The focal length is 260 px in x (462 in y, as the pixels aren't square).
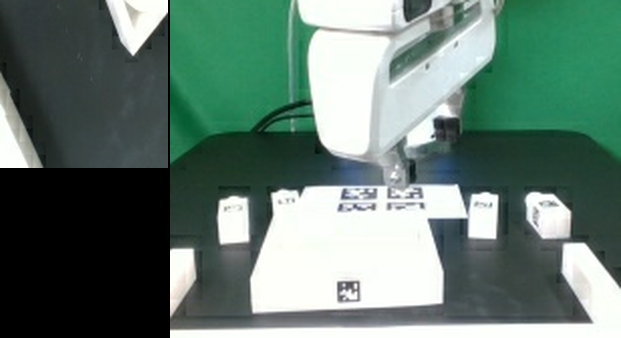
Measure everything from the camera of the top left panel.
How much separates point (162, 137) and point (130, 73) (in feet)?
0.156

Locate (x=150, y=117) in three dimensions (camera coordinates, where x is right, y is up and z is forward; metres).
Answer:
(0.060, -0.017, 0.229)

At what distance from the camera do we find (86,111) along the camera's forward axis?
0.718 feet

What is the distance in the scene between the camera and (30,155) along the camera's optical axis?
0.662ft

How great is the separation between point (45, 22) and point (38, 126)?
0.048m

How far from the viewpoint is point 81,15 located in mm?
206

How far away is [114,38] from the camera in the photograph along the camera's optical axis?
213 millimetres

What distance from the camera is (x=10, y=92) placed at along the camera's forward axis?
0.680 ft

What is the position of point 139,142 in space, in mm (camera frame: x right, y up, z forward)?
(50, -30, 231)

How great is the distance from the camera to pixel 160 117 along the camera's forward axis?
23.1 centimetres

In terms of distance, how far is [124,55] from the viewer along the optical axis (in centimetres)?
21.6

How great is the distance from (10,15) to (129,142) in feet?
0.378

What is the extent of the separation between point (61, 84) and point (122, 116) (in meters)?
0.055

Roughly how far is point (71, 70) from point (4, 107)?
55mm

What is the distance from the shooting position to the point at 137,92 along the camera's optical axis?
223mm

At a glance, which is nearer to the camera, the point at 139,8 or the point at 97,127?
the point at 139,8

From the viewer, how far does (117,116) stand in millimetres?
224

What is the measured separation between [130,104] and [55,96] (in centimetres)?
6.5

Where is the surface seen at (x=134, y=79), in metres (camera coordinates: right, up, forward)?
(0.043, 0.002, 0.221)

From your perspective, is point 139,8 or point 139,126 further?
point 139,126

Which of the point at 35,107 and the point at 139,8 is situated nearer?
the point at 139,8
